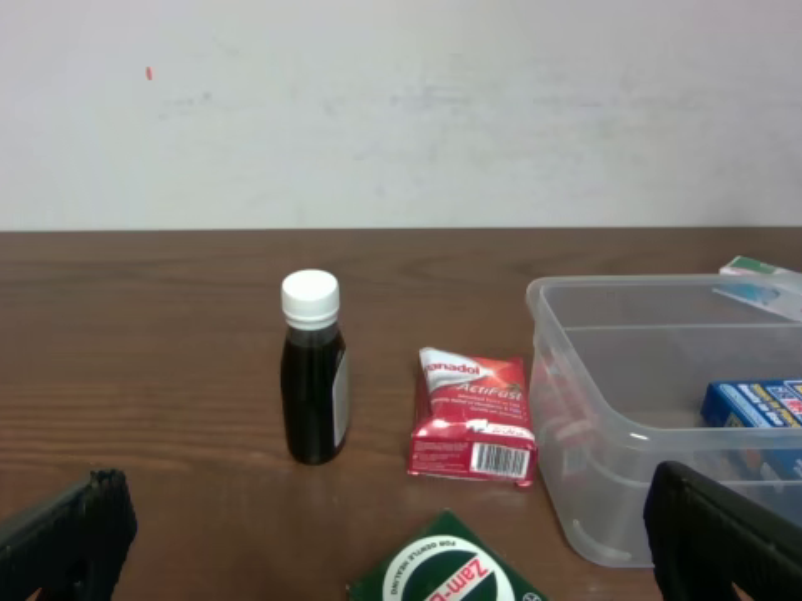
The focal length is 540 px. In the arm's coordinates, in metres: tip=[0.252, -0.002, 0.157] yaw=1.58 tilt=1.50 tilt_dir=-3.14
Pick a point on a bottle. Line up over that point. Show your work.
Bottle: pixel (314, 389)
Spot straight below the gripper: below the image
Offset right in the image ≈ -0.028 m
Offset up in the image ≈ 0.164 m
Image right, in the arm's axes = (cos(yaw), sin(yaw)) = (cos(1.58), sin(1.58)) = (-0.009, 1.000)
Image up, in the arm's axes = (-sin(yaw), cos(yaw)) = (-1.000, -0.009)
Move = offset right × image right + offset up × image up = -0.028 × (-0.009, 1.000) + 0.164 × (-1.000, -0.009) = (-0.164, -0.029) m
New position = tip + move = (0.252, -0.002) + (-0.164, -0.029) = (0.088, -0.031) m
Distance to move = √((-0.164)² + (-0.029)²) = 0.167 m
Already lined up (within 0.02 m)? 0.167 ≥ 0.02, so no
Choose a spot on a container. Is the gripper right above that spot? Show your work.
Container: pixel (642, 336)
Spot straight below the gripper: below the image
Offset right in the image ≈ 0.158 m
Offset up in the image ≈ 0.197 m
Image right, in the arm's axes = (cos(yaw), sin(yaw)) = (cos(1.58), sin(1.58)) = (-0.009, 1.000)
Image up, in the arm's axes = (-sin(yaw), cos(yaw)) = (-1.000, -0.009)
Move = offset right × image right + offset up × image up = 0.158 × (-0.009, 1.000) + 0.197 × (-1.000, -0.009) = (-0.198, 0.156) m
New position = tip + move = (0.252, -0.002) + (-0.198, 0.156) = (0.054, 0.154) m
Distance to move = √((-0.198)² + 0.156²) = 0.252 m
Lined up (within 0.02 m)? 0.252 ≥ 0.02, so no
